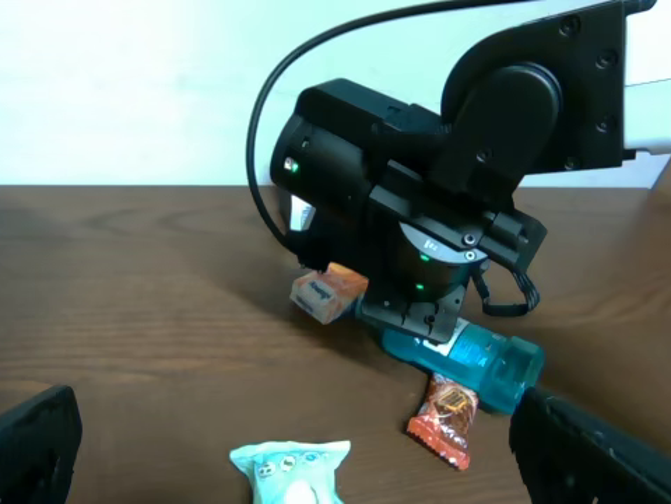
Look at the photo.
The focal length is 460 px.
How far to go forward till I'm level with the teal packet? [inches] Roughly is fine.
5 in
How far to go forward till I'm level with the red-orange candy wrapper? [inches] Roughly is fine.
8 in
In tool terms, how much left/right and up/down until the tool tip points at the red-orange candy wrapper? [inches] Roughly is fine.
right by 5 in, then down by 8 in
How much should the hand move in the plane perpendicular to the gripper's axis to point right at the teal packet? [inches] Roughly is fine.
left by 0 in, then down by 8 in
